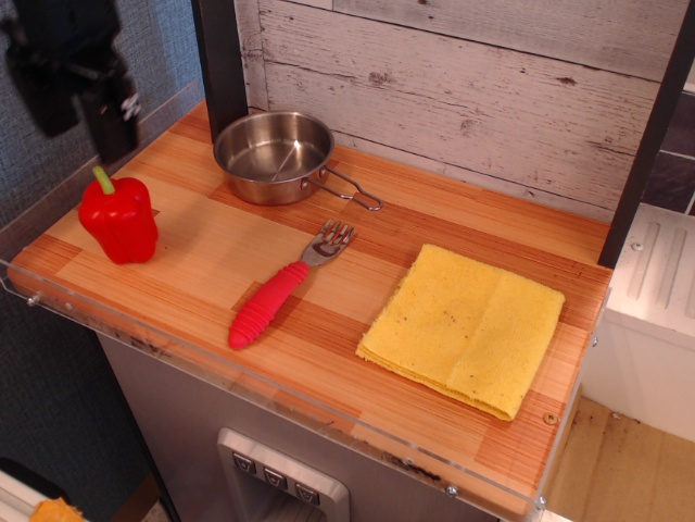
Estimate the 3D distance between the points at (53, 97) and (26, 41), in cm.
4.9
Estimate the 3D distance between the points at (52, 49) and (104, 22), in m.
0.04
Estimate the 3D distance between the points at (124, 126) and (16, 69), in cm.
6.9
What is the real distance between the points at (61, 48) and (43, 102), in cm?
6.2
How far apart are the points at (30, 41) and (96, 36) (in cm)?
3.4
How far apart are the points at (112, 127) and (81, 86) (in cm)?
2.8
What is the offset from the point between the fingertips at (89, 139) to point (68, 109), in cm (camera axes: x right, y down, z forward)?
-1.7, -2.1, 0.9
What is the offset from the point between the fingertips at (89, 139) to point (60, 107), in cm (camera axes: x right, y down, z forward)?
-2.0, -2.1, 0.3
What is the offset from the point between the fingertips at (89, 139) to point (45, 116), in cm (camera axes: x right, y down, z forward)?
-2.6, -1.4, -0.3
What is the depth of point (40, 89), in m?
0.40
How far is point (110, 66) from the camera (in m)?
0.35
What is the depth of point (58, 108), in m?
0.42
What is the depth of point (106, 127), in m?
0.37
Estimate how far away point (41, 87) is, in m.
0.40
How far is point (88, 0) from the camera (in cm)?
35.9
